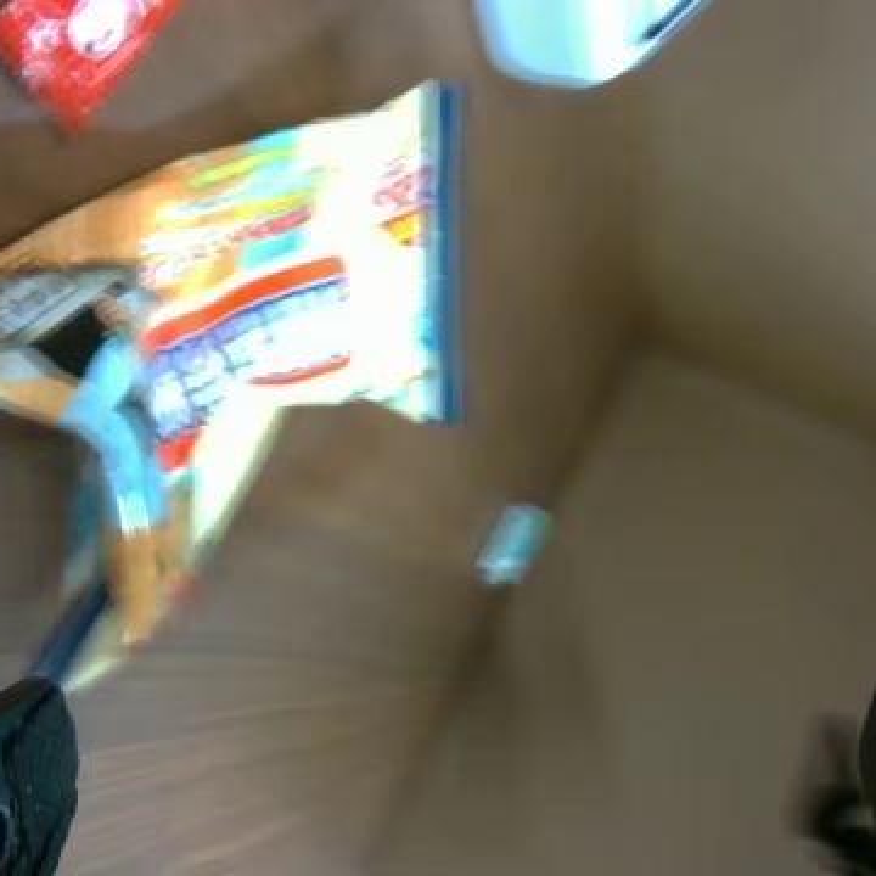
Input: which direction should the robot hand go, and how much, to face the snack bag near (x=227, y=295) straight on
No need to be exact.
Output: 71 millimetres to the left, 8 millimetres up
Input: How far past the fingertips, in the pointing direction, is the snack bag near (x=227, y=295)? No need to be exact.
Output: 158 millimetres
